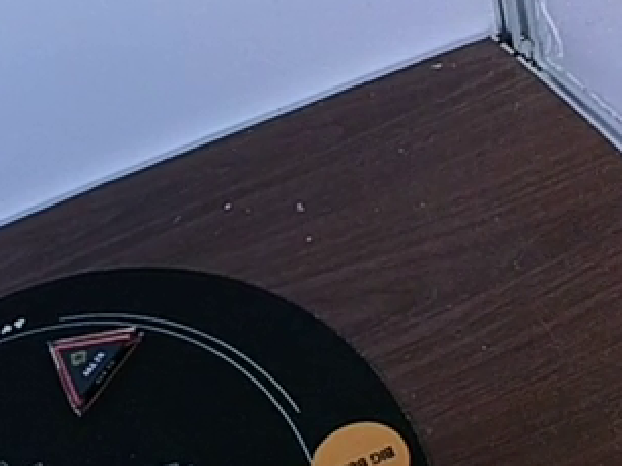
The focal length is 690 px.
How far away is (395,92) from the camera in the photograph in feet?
1.86

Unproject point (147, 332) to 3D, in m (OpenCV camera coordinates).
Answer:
(-0.104, 0.064, 0.431)

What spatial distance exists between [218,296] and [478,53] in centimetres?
31.6

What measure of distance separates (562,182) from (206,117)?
316 millimetres

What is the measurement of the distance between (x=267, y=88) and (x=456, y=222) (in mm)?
243

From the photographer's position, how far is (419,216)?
44.8 centimetres

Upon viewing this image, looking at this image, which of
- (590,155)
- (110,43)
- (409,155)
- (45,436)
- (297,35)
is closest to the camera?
(45,436)

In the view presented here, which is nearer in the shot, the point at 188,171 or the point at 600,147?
the point at 600,147

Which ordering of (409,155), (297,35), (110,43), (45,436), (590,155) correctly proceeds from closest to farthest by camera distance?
(45,436) < (590,155) < (409,155) < (110,43) < (297,35)

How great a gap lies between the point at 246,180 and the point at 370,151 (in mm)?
98

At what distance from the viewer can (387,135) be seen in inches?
20.67

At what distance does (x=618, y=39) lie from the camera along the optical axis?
0.48 m

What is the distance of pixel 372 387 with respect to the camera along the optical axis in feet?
1.17

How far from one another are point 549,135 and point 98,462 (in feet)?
1.21

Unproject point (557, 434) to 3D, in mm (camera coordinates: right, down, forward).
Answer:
(121, 95, 310)

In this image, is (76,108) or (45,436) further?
(76,108)

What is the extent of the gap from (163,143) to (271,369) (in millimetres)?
295

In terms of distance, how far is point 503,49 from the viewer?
57.1cm

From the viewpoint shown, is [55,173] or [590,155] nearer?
[590,155]

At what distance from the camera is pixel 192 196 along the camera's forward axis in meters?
0.53

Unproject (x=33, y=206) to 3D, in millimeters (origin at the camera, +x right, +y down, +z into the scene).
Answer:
(-258, -24, 607)

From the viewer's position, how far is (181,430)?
36.5 centimetres

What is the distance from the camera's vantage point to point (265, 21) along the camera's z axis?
1.852ft
